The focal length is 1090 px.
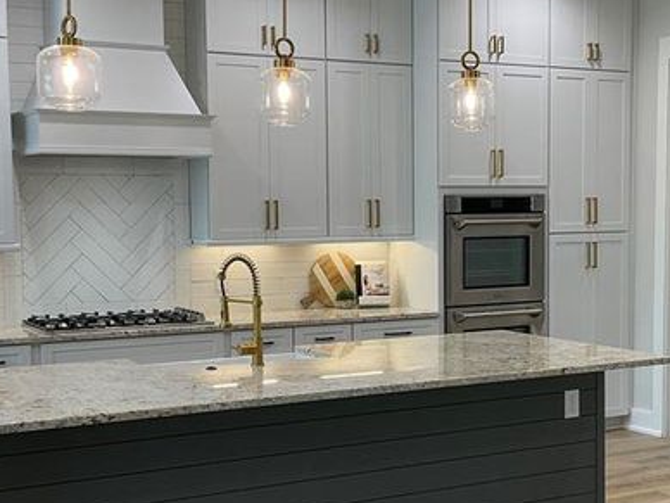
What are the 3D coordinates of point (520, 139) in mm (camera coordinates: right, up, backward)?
(1154, 696, -6709)

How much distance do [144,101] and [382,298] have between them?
74.3 inches

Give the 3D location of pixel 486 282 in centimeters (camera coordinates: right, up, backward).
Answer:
(92, -19, -657)

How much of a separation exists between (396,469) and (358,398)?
354mm

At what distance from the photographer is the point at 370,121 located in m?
6.54

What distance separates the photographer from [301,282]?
665 cm

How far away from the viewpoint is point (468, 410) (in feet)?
14.4

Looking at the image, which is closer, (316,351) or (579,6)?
(316,351)

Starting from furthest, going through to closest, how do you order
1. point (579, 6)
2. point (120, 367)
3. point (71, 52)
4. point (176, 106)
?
point (579, 6), point (176, 106), point (120, 367), point (71, 52)

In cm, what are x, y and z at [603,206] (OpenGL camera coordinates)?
(175, 29, -700)

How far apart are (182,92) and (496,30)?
201 centimetres

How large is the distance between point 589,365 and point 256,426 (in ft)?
4.46

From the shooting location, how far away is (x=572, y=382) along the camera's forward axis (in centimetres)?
464

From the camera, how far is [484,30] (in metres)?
6.56

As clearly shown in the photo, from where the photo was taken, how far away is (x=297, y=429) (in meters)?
4.02

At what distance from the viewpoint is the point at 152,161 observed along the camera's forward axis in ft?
20.5

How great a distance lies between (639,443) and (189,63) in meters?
3.64

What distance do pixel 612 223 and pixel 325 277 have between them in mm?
1953

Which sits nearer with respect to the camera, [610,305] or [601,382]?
[601,382]

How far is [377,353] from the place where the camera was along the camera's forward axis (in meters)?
4.65

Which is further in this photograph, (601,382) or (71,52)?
(601,382)

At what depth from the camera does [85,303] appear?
6094 millimetres

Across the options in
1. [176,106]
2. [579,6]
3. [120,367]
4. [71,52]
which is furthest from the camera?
[579,6]
